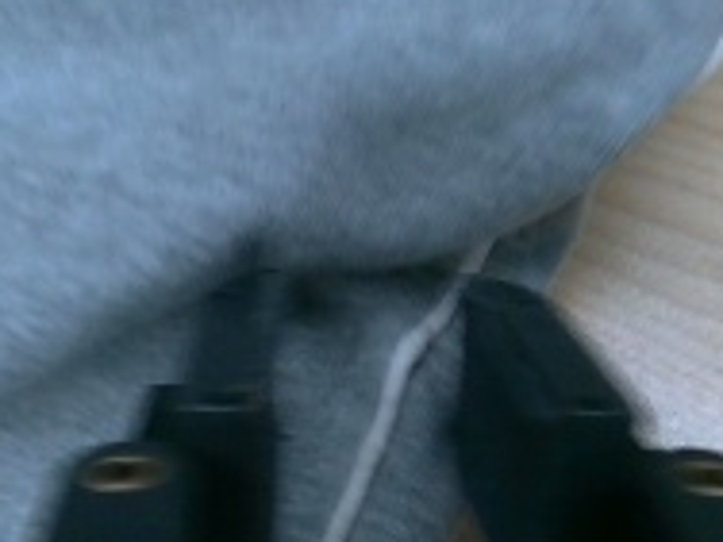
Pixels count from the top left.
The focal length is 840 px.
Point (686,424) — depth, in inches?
4.7 in
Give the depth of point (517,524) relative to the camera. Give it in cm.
7.9 cm
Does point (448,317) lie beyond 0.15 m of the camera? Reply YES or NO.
NO
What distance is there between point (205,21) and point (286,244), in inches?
2.0 in
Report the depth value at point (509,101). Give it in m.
0.110 m
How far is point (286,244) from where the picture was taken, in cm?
10.5 cm
